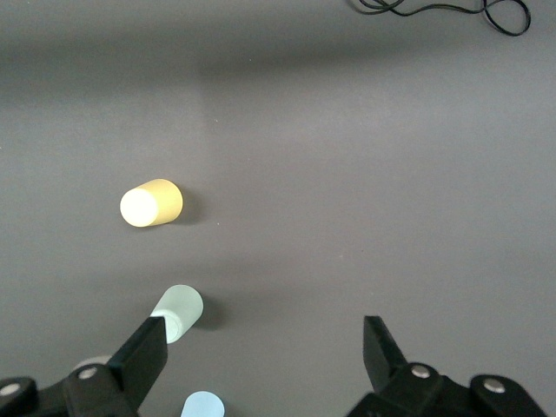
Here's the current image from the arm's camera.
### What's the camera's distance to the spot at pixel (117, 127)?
0.555 meters

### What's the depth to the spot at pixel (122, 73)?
0.542 meters

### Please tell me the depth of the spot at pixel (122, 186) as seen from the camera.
0.569 meters

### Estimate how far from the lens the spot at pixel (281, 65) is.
0.534 meters

